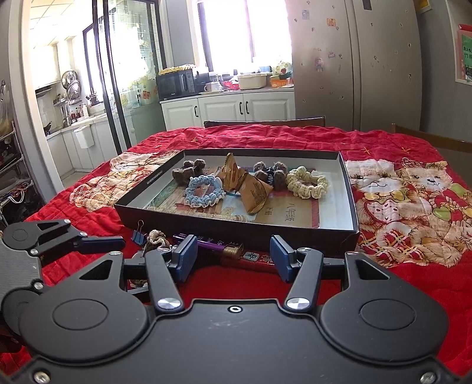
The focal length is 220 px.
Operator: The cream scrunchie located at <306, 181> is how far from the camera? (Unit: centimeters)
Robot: 33.2 cm
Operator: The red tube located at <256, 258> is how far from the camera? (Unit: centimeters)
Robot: 21.6 cm
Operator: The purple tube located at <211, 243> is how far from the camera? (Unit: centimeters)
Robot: 22.4 cm
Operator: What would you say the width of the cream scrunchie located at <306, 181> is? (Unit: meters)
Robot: 0.065 m
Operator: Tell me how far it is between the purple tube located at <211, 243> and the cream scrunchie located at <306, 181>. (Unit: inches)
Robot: 7.4 in
